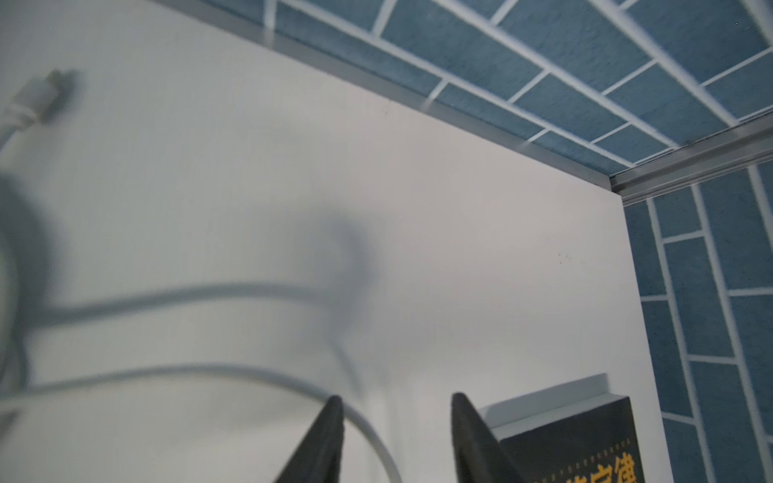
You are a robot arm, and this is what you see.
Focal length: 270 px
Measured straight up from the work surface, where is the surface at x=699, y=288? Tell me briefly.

It's 0.036 meters up.

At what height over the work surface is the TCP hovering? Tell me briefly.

The tips are 0.051 meters up.

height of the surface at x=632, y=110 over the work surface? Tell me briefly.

It's 0.063 meters up.

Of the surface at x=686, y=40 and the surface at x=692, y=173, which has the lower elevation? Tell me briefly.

It's the surface at x=692, y=173.

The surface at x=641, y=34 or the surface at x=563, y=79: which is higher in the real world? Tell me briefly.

It's the surface at x=641, y=34.

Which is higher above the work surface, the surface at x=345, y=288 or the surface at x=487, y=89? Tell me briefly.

It's the surface at x=487, y=89.

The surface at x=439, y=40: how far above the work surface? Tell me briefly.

It's 0.035 meters up.

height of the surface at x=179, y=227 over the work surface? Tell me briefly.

Its height is 0.000 meters.

